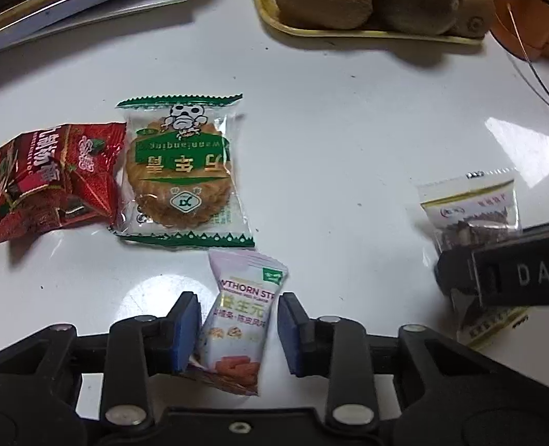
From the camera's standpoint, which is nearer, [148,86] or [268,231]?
[268,231]

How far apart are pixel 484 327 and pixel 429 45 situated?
0.670 feet

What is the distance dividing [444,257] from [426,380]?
112 mm

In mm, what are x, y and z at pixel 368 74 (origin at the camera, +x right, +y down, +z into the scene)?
(62, -95, 232)

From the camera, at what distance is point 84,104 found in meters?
0.201

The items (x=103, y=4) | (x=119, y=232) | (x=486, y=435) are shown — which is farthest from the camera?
(x=103, y=4)

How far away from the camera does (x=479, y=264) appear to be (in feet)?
0.361

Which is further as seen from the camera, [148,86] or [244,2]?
[244,2]

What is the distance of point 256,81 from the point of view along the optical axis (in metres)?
0.219

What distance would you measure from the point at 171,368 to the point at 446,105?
22.7 centimetres

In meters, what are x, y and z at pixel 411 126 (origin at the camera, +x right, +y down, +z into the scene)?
(0.084, -0.058, 0.219)

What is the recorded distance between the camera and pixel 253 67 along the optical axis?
22.3 cm

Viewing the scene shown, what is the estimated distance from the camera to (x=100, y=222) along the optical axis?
17.6cm

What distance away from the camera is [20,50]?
0.215 meters

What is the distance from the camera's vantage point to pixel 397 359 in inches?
3.75

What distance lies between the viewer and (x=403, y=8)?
0.671ft

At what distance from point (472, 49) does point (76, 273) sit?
0.318 metres

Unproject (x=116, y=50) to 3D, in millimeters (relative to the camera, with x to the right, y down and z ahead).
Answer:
(-102, -113, 220)

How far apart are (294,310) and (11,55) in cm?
26.2

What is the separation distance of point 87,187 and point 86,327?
6.4 cm

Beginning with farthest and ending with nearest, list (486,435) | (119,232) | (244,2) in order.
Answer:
(244,2), (119,232), (486,435)

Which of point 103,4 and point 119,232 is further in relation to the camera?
point 103,4

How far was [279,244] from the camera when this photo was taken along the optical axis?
182 millimetres
